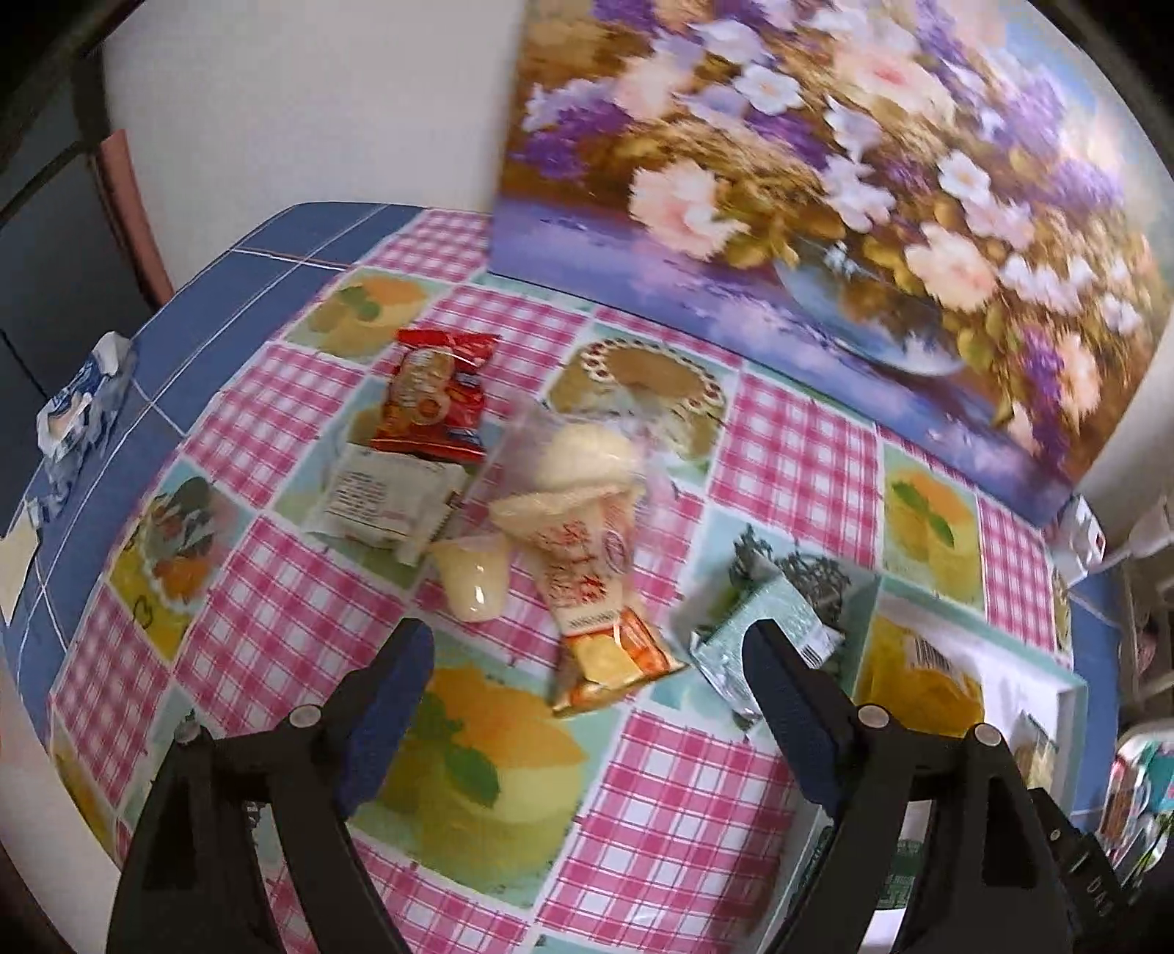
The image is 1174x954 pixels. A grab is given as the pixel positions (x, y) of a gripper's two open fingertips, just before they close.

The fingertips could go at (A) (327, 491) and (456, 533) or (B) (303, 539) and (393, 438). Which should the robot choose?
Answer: A

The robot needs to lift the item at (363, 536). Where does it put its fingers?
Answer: [[328, 488], [461, 524]]

